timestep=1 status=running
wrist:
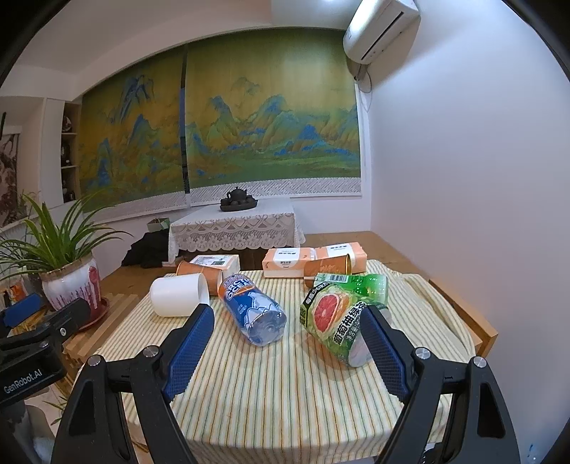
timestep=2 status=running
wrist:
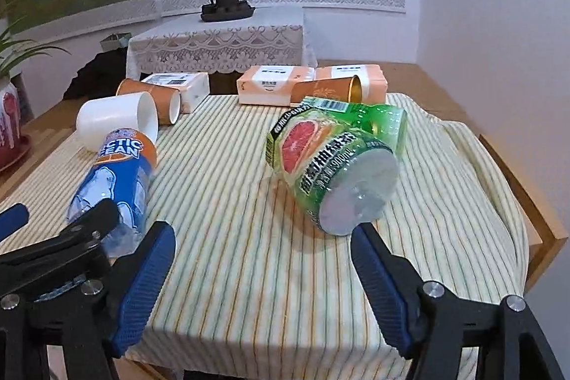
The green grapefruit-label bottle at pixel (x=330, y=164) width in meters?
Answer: approximately 0.073 m
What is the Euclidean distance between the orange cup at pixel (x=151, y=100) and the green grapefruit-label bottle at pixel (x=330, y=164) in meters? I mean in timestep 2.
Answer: approximately 0.284 m
